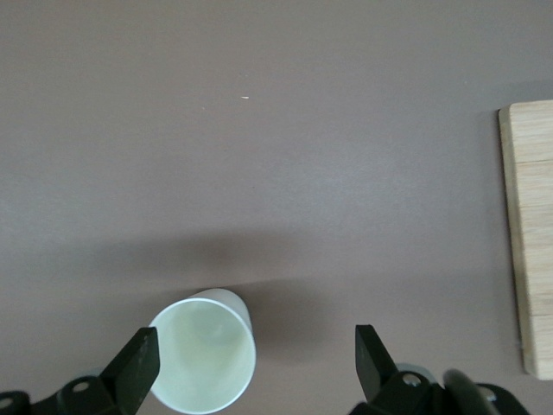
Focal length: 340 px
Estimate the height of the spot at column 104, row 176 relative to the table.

0.0 centimetres.

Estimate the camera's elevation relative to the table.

30.0 centimetres.

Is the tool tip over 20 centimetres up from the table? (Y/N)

N.

